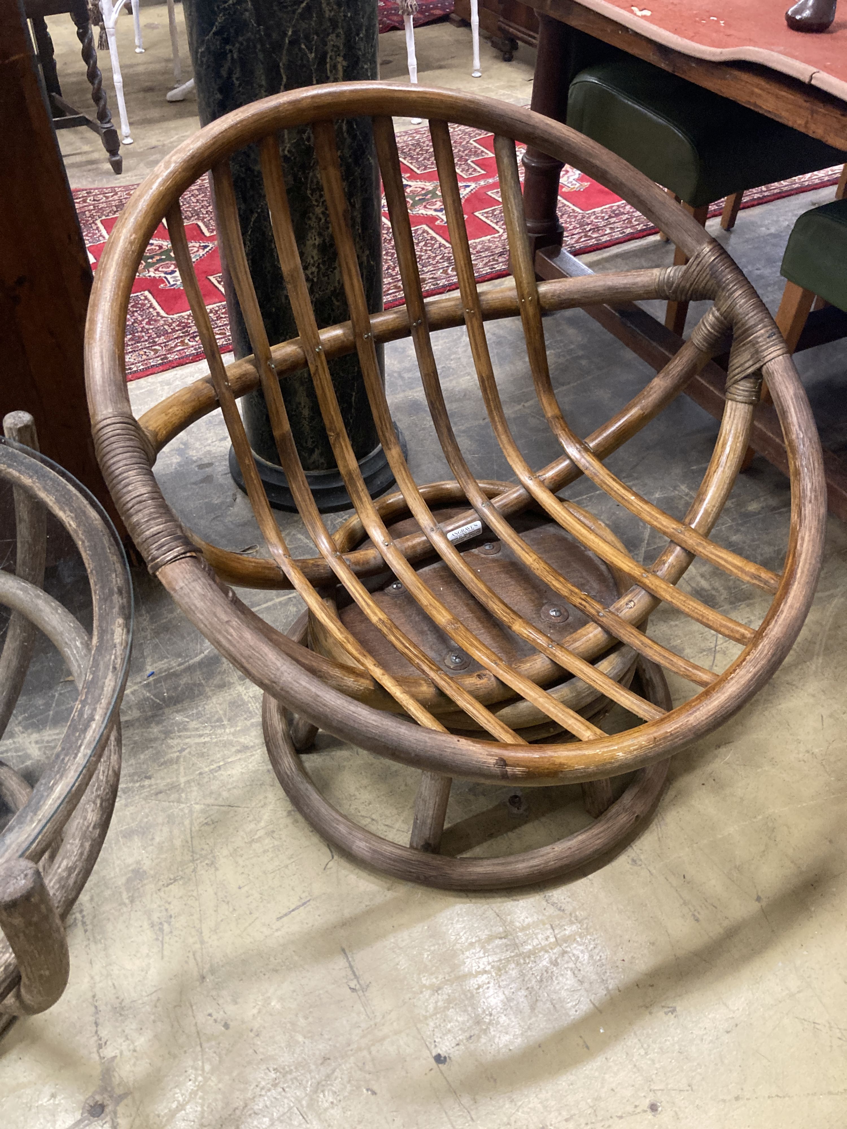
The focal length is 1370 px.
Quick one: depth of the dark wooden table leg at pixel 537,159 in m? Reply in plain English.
It's 2.53 metres away.

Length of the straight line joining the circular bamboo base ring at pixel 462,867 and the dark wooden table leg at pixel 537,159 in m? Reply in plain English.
Estimated: 1.39 metres.

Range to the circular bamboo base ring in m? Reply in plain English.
The camera is 1.74 metres from the circular bamboo base ring.

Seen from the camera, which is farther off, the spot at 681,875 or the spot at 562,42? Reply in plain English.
I think the spot at 562,42.

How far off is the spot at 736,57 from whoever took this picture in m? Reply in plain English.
About 1.90 metres from the camera.

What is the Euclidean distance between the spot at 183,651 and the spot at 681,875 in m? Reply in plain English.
Straight line: 0.79 metres.

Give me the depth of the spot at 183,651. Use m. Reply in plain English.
It's about 2.03 metres away.

